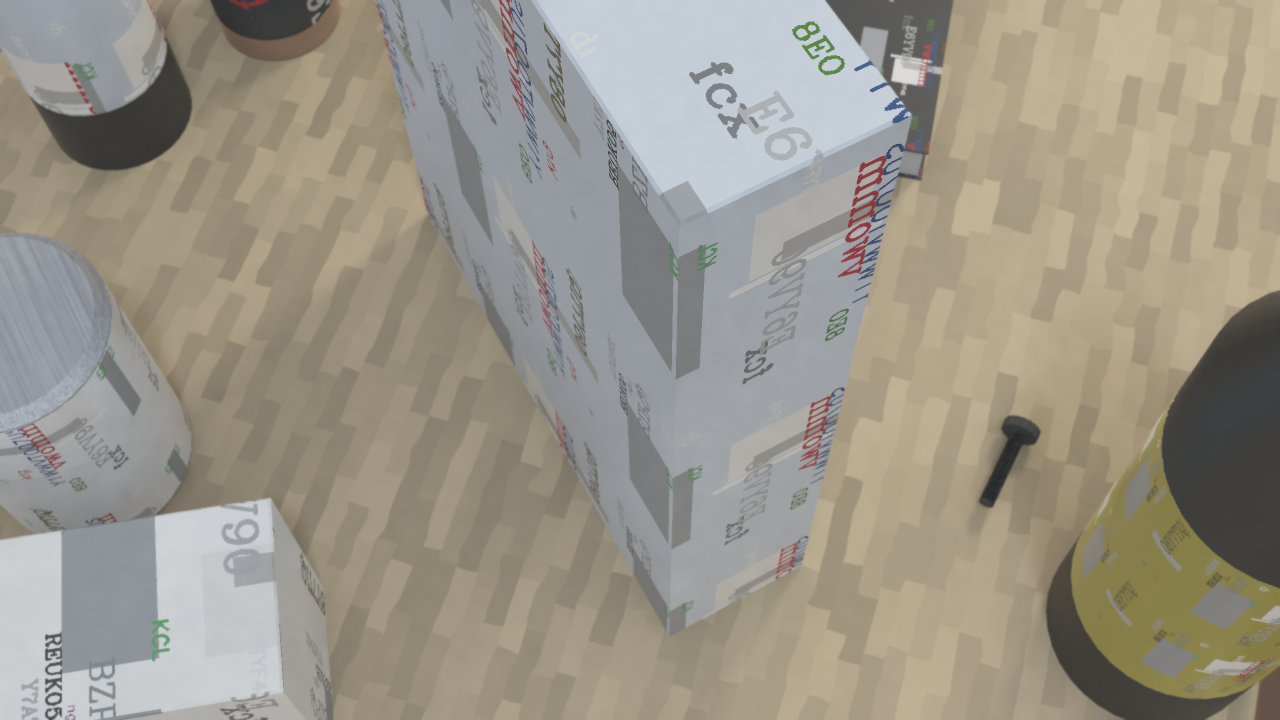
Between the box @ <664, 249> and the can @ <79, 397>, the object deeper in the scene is the can.
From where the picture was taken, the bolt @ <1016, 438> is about 60.7 centimeters away.
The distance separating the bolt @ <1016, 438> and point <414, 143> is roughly 25.4 centimeters.
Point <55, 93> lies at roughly 62.7 centimeters from the camera.
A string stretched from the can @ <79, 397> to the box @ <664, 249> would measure 25.5 centimeters.
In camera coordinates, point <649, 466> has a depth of 47.0 centimeters.
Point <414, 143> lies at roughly 60.7 centimeters from the camera.
